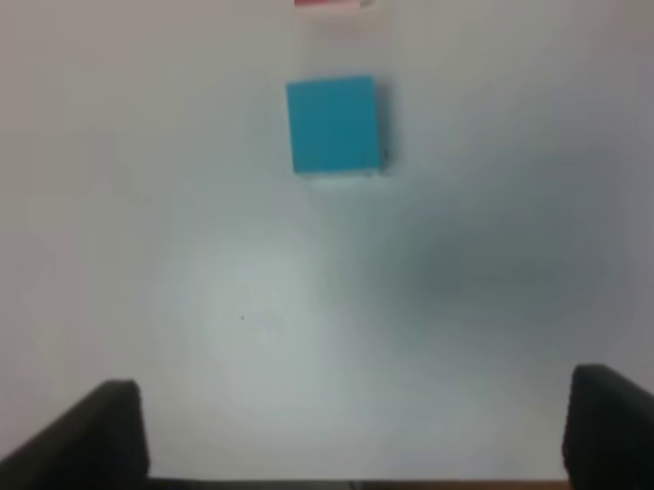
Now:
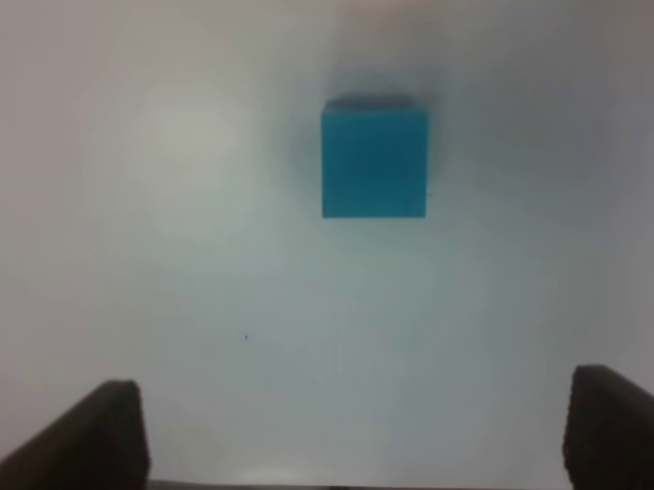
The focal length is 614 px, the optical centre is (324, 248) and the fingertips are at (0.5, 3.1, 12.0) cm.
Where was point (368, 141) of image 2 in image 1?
[326, 104]
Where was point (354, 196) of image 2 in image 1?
[317, 152]
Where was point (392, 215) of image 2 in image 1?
[351, 167]
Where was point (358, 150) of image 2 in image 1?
[318, 113]
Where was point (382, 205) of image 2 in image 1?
[341, 158]
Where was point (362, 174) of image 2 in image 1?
[322, 132]
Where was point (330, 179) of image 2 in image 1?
[297, 139]
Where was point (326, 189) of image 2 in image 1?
[294, 148]
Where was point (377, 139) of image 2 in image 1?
[333, 102]
